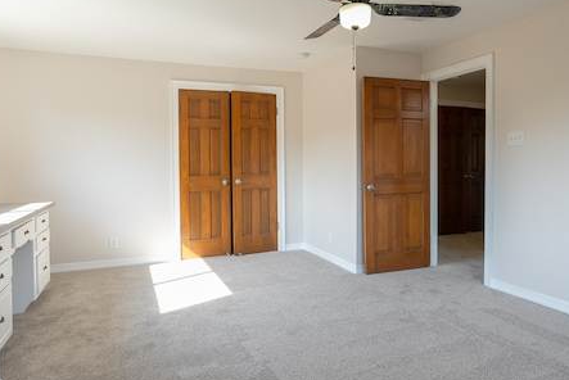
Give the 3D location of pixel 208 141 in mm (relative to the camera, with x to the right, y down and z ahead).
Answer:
(-943, -614, 5327)

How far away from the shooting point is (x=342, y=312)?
332cm

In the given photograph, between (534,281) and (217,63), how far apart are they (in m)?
4.21

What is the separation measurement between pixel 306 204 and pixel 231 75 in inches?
78.3

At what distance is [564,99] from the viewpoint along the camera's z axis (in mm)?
3084

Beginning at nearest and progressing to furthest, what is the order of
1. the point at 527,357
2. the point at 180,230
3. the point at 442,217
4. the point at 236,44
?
the point at 527,357 → the point at 236,44 → the point at 180,230 → the point at 442,217

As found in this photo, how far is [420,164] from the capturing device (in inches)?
179

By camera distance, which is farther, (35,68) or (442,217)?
(442,217)

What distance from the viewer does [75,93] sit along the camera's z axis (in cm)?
484

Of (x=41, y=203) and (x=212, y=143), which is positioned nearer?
(x=41, y=203)

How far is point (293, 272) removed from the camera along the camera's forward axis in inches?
180

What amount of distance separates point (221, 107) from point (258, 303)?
9.00ft

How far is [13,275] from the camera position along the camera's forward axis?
11.7ft

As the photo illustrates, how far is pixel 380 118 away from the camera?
172 inches

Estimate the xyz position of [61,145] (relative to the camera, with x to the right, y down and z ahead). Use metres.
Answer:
(-2.47, -0.50, 4.83)

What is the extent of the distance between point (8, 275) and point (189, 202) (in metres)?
2.45

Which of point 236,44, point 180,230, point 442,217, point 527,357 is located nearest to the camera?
point 527,357

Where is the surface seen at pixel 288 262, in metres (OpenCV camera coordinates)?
(0.06, 0.87, 5.03)

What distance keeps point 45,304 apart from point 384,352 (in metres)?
2.88

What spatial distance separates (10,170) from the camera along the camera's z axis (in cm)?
470

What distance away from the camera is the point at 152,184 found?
5156mm

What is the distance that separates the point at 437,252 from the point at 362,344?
2.81 metres

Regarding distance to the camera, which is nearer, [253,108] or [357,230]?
[357,230]
